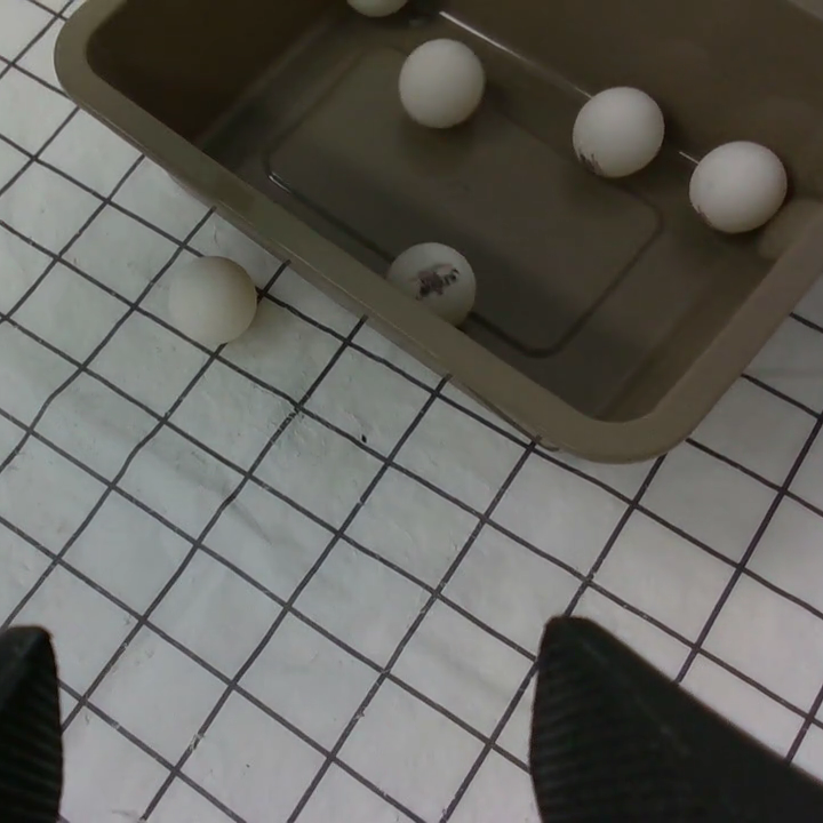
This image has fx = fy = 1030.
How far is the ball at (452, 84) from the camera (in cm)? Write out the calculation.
Actual size ≈ 4.2 cm
Edge pixels: (399, 84), (485, 84)
Apparent size = 485 − 399 = 86 px
Distance = focal length × actual size / apparent size = 1030 × 4.2 / 86 = 50.3 cm
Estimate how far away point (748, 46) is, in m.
0.45
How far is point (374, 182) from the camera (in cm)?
51.0
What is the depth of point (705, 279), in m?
0.48
